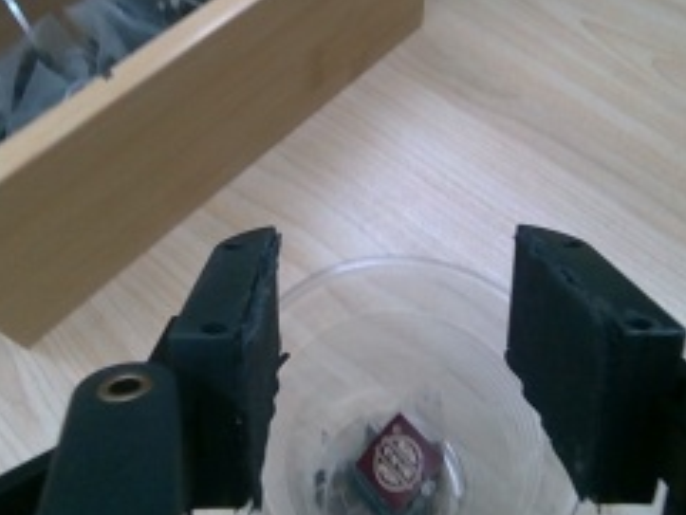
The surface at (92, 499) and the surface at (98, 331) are 19.5 centimetres apart.
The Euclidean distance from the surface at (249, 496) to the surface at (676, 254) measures 21.4 centimetres.
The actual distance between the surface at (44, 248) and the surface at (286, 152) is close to 10.6 centimetres.
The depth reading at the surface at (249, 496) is 7.7 centimetres.
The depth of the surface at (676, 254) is 23.7 centimetres.
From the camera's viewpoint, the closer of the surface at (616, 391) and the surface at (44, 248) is the surface at (616, 391).
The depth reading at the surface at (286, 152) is 26.9 centimetres.
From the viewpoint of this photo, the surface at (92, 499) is 5.3 centimetres away.
